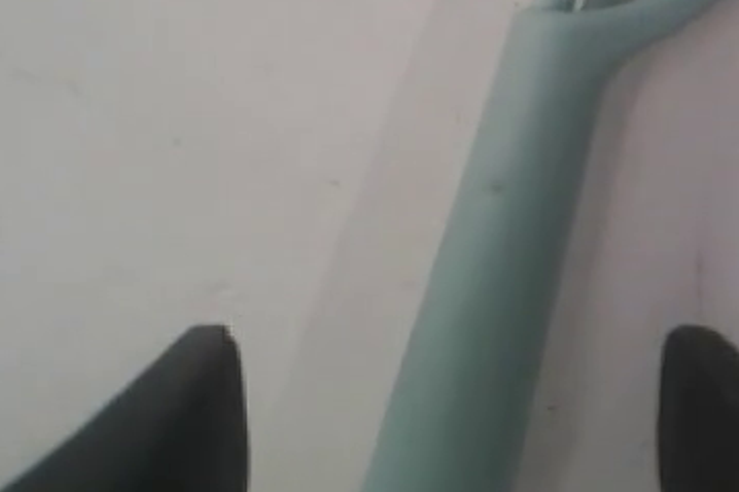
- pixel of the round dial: Round dial not found
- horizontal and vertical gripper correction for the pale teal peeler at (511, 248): Right 1 centimetre, then up 0 centimetres
